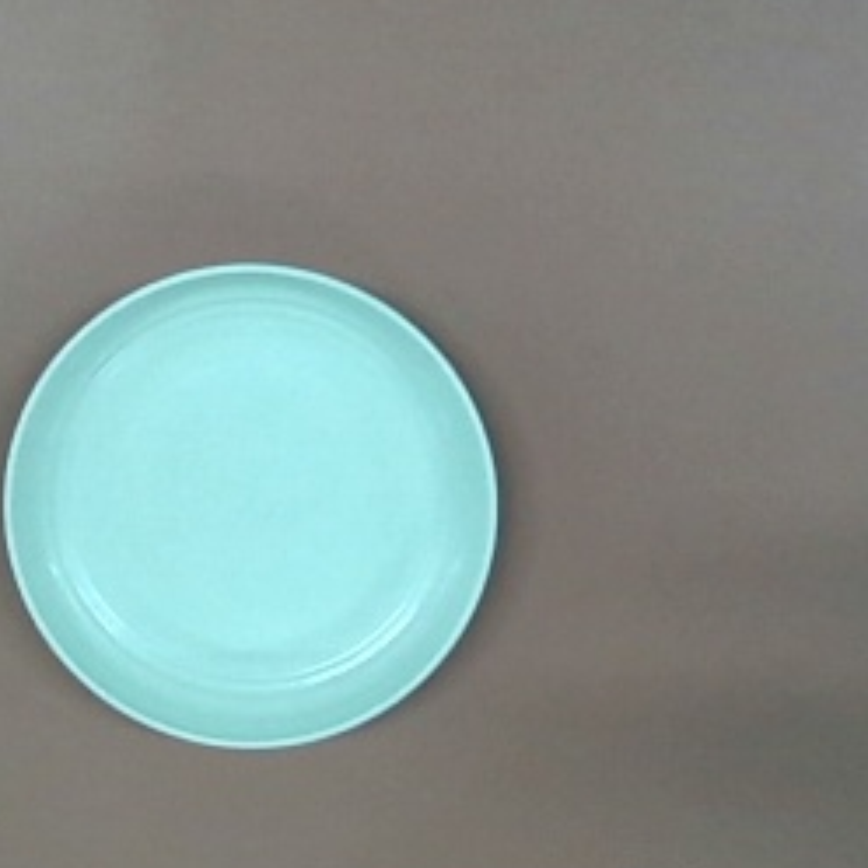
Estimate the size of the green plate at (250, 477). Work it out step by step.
Physical size ≈ 19.9 cm
Opposite edges: (5, 507), (495, 507)
Size in pixels = 495 - 5 = 490 px
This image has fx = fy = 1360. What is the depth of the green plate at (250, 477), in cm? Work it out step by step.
Distance from the camera = focal length * physical size / size in pixels = 1360 * 19.9 / 490 = 55.2 cm
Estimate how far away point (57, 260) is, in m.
0.561
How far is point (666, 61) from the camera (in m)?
0.544
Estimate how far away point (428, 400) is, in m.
0.550
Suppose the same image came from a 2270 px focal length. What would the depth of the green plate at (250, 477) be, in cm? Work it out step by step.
Distance from the camera = focal length * physical size / size in pixels = 2270 * 19.9 / 490 = 92.2 cm
